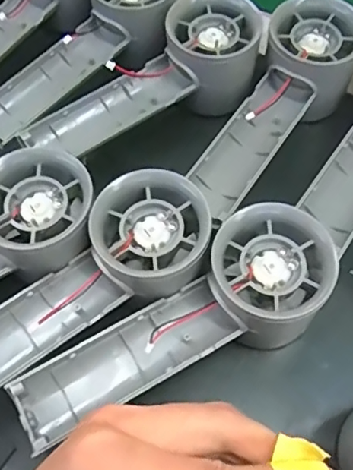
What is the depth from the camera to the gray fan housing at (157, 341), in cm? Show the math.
Opposite edges: (34, 449), (326, 228)
Actual size across the line of sight ≈ 17.3 cm
Size in the image = √((326 - 34)² + (449 - 228)²) = 366 px
Focal length ≈ 530 px
Distance from the camera = focal length × actual size / size in the image = 530 × 17.3 / 366 = 25.1 cm
